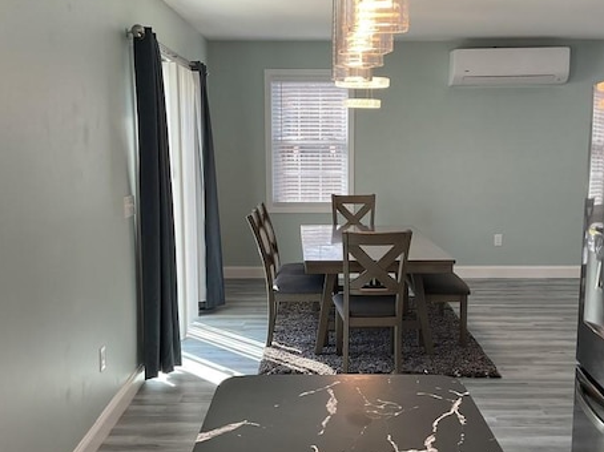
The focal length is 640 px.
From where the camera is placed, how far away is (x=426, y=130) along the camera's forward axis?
6557 mm

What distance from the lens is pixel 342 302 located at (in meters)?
4.05

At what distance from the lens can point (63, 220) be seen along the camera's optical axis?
2.77 meters

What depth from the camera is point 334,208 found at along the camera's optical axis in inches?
229

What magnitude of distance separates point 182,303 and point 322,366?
1.33 meters

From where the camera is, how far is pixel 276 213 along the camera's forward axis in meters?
6.70

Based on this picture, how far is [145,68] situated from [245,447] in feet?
9.30

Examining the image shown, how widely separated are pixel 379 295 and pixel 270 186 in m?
2.74

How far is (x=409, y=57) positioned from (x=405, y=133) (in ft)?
2.48

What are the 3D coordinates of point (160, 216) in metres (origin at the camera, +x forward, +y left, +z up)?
(3.85, 0.84, 0.06)

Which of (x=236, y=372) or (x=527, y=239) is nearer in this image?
(x=236, y=372)

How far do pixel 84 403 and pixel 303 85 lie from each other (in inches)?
171

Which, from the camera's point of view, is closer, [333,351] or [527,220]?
[333,351]

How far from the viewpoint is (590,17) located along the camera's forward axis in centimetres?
516

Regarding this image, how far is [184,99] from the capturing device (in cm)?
508

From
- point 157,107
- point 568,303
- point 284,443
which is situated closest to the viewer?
point 284,443

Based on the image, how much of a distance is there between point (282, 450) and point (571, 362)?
3430 mm

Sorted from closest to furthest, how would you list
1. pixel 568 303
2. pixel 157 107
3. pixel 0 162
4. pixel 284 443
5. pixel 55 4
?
pixel 284 443, pixel 0 162, pixel 55 4, pixel 157 107, pixel 568 303

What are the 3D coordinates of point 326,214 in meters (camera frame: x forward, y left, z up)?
(6.68, -0.26, 0.12)

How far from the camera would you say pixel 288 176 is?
667 centimetres

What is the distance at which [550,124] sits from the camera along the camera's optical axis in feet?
21.4

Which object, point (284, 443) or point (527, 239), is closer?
point (284, 443)

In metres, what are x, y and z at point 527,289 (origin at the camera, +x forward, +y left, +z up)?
(6.26, -2.23, -0.63)
